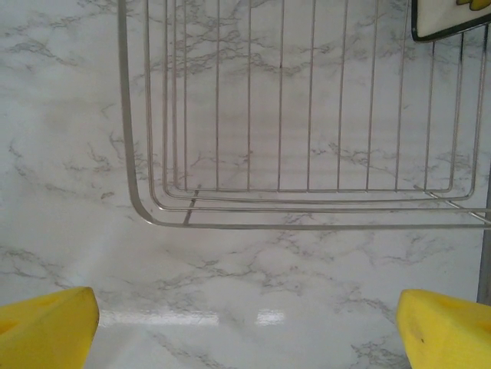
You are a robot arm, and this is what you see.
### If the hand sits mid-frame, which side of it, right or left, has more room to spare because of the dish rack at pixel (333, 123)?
Left.

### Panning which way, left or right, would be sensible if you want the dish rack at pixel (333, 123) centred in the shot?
Right.

